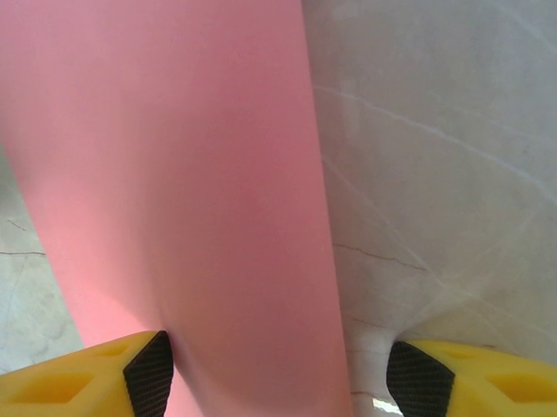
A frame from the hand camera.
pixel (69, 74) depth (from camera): 7.7cm
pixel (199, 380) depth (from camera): 10.0cm
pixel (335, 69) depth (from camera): 6.2cm
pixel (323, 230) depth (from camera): 7.4cm
